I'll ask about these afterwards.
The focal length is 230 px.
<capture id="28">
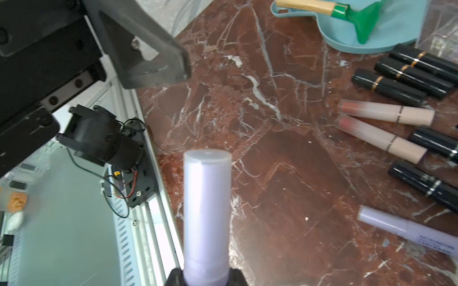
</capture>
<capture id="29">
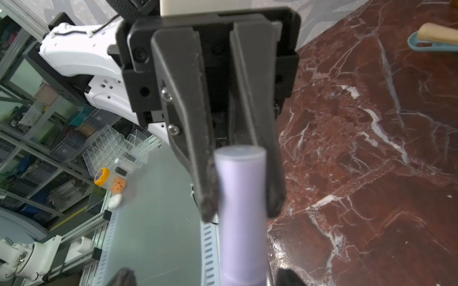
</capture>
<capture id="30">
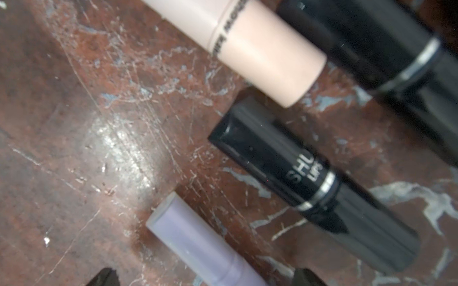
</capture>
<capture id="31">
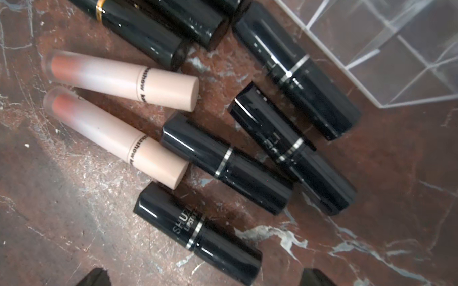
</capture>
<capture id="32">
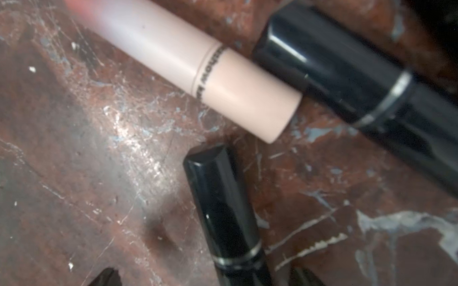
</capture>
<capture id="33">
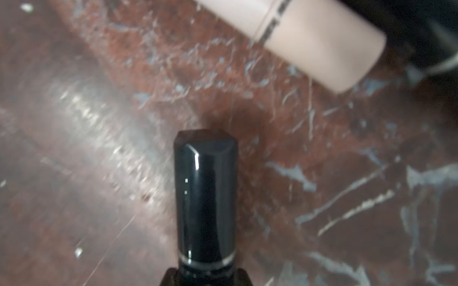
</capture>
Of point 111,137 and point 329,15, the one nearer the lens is point 329,15.
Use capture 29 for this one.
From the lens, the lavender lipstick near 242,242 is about 7.2cm away.
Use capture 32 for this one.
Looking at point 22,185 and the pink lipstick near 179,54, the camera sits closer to the pink lipstick near 179,54.
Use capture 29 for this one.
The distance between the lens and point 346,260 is 31.4cm.
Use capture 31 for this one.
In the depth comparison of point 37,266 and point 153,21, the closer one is point 153,21.
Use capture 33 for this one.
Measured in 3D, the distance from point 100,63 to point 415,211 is 13.3cm.
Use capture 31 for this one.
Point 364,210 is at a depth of 13.7cm.
